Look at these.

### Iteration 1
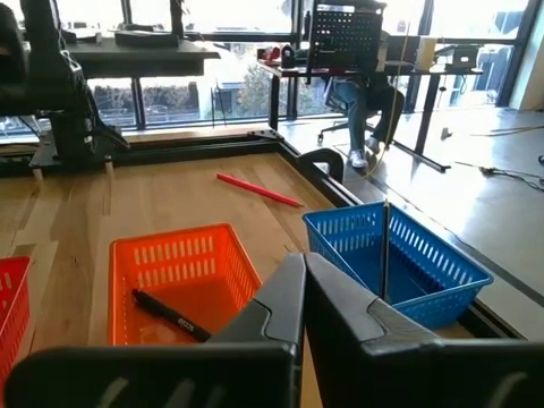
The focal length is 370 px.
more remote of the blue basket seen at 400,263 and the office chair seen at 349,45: The office chair
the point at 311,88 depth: 3.5 m
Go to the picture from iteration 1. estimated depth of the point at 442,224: 2.2 m

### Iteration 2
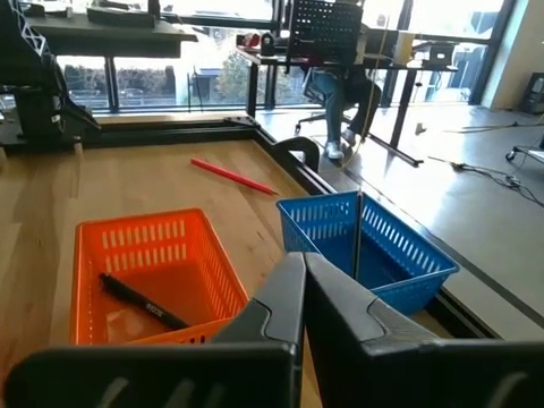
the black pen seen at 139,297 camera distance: 0.3 m

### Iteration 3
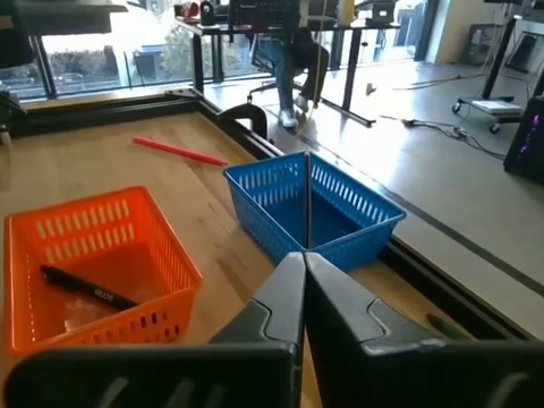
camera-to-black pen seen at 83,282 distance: 0.3 m

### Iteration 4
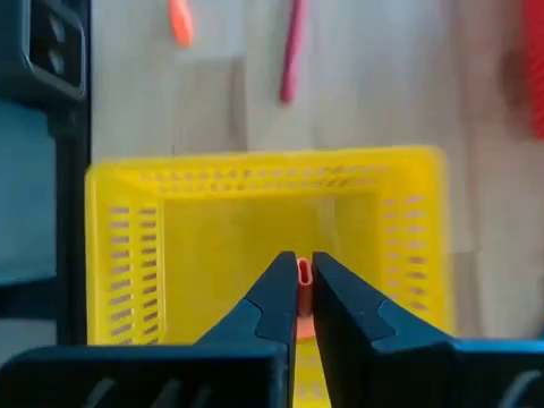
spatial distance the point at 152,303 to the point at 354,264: 0.1 m
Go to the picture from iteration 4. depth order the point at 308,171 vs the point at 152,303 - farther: The point at 152,303
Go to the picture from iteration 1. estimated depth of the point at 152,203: 0.5 m
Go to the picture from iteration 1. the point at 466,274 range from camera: 0.3 m
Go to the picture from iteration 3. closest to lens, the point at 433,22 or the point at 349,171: The point at 349,171
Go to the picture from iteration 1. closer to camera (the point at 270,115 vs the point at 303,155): The point at 303,155
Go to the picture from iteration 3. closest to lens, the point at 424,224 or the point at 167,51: The point at 424,224
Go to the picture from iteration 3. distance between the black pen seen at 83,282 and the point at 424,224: 1.8 m
